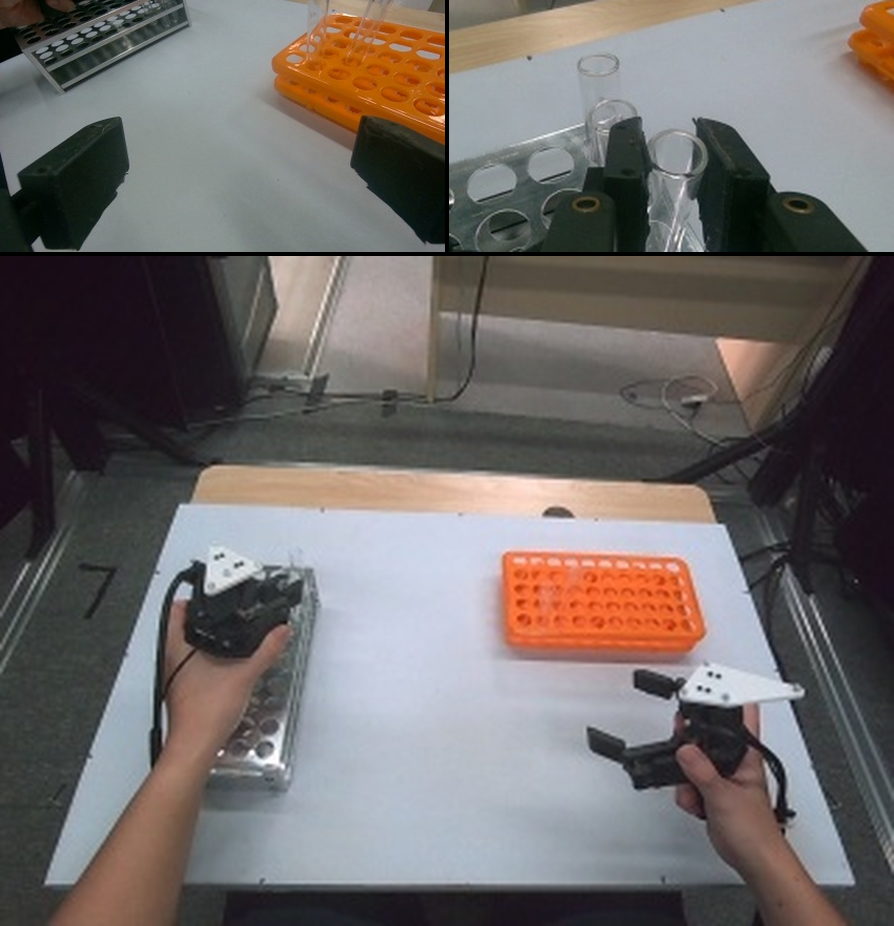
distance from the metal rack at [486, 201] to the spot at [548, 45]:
253 millimeters.
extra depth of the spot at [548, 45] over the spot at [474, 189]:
217 millimeters.
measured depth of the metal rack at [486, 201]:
127 millimeters.
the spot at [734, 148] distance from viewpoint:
92 millimeters.
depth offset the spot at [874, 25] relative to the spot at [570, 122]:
49 millimeters.
